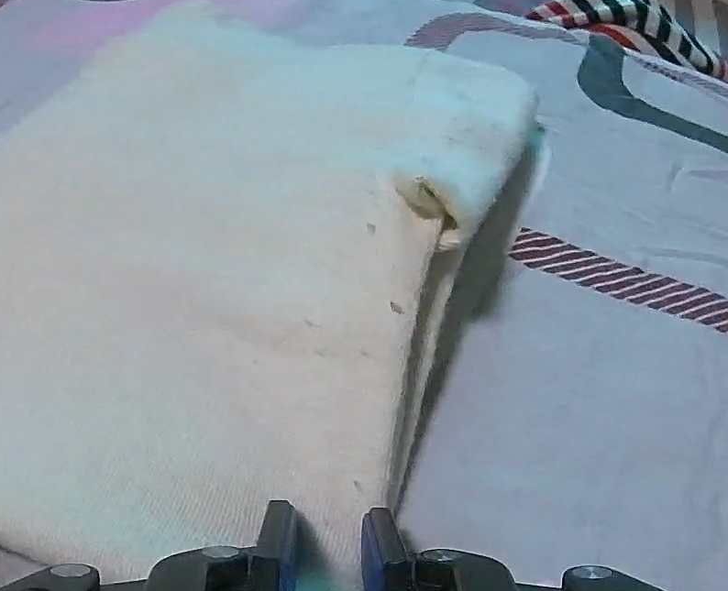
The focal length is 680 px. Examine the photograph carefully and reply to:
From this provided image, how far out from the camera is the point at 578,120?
0.276 metres

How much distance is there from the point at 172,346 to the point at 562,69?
0.819ft

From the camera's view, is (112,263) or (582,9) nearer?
(112,263)

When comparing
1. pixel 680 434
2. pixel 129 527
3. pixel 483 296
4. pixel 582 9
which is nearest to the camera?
pixel 129 527

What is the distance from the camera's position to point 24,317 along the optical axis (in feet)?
0.520

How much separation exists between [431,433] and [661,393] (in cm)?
6.7

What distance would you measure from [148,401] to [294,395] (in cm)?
3.4

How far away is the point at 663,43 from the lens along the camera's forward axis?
0.773m

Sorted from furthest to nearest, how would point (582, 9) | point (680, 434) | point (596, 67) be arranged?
point (582, 9)
point (596, 67)
point (680, 434)

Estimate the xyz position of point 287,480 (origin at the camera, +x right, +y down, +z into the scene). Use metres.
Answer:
(-0.015, 0.036, 0.128)

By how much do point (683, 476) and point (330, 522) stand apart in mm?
87

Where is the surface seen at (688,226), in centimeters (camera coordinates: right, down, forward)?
(11.5, -2.6, 22.4)

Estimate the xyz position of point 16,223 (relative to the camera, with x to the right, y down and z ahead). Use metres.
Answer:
(-0.100, -0.023, 0.182)

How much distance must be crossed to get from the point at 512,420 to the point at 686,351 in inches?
2.42

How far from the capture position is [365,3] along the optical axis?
1.230 feet

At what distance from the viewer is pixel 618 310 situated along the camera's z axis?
18.9 cm

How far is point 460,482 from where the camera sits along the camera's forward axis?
0.143 m

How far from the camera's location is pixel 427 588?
0.294ft

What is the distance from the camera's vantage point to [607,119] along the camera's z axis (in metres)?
0.281

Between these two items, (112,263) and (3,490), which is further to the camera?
(112,263)

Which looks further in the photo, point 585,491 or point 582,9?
point 582,9

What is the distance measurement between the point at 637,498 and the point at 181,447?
102mm

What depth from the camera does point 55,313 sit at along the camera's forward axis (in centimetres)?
16.0
